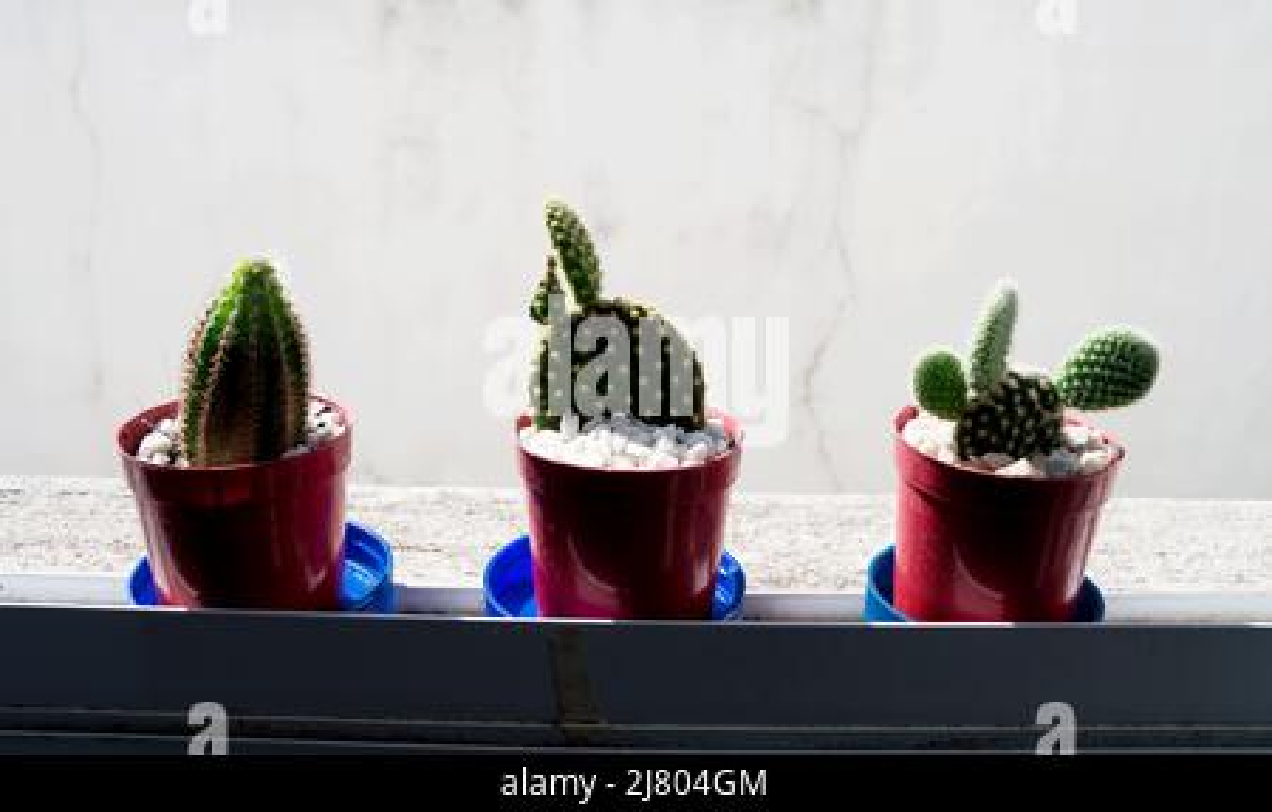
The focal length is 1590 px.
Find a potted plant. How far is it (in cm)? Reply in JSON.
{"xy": [617, 451], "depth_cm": 45.8}
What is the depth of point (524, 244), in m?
0.690
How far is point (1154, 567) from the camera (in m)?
0.554
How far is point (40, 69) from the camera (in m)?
0.637
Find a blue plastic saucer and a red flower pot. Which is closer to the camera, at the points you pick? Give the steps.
Blue plastic saucer: pixel (351, 589), depth: about 51.1 cm
Red flower pot: pixel (241, 524), depth: about 45.3 cm
Depths: 45.3 < 51.1
Closer: red flower pot
